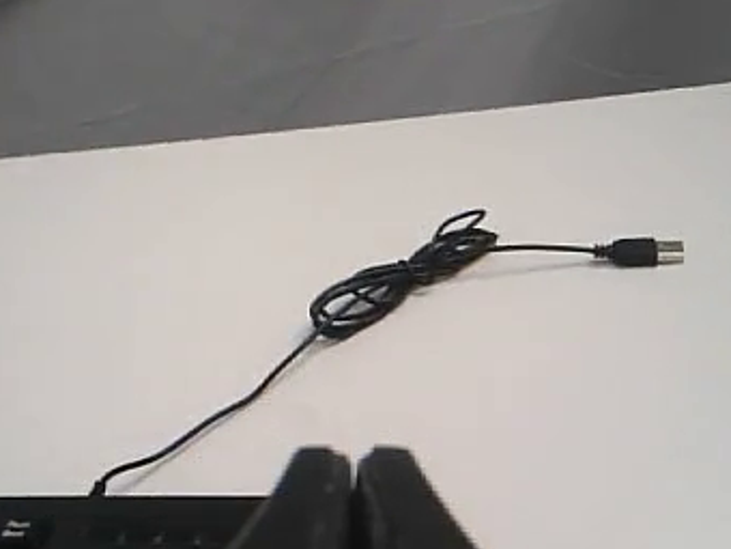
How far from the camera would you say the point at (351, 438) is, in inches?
About 15.4 in.
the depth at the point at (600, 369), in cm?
About 40.7 cm.
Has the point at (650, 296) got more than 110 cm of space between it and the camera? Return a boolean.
False
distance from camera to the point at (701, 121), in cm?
About 58.0 cm.
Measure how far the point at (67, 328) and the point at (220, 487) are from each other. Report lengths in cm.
About 15.0 cm.
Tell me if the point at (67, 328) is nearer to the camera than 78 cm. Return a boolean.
True
